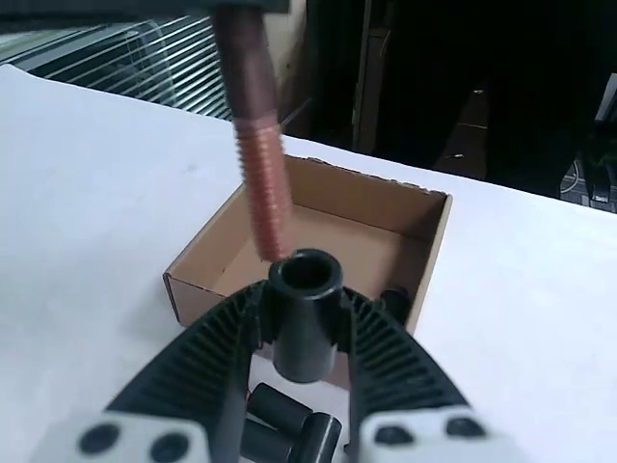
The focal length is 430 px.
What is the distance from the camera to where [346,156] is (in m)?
0.465

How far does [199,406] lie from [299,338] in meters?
0.045

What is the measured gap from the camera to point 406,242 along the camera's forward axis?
1.186ft

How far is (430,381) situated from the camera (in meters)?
0.090

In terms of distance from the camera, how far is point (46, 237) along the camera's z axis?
0.357 m

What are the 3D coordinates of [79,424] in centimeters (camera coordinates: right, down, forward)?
(-4.1, 3.3, 7.5)

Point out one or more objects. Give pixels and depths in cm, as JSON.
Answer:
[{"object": "sleeve", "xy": [306, 338], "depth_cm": 12.5}]

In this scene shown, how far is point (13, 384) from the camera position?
26.0 cm

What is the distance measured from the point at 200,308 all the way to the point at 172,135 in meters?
0.273

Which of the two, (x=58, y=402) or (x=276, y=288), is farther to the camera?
(x=58, y=402)

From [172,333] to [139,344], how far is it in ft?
0.069

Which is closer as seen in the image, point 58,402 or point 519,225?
point 58,402

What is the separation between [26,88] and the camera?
56.5 centimetres

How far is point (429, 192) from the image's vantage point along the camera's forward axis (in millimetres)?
334

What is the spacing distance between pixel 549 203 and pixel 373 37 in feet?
3.289

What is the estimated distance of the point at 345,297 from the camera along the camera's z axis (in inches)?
4.99

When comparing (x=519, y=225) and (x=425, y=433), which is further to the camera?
(x=519, y=225)

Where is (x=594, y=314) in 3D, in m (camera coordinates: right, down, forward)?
(0.198, 0.059, 0.311)
